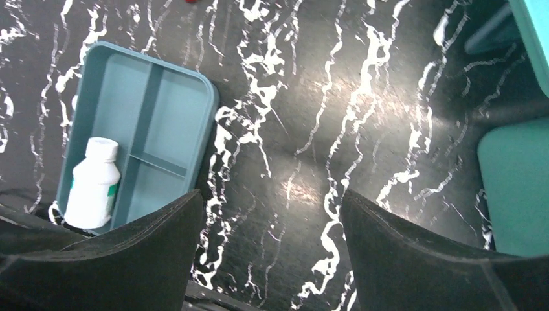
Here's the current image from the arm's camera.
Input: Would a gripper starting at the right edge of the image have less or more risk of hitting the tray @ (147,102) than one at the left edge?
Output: less
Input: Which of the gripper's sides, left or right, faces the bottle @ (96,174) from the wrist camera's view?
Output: left
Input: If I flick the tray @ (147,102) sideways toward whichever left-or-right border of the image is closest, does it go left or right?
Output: left
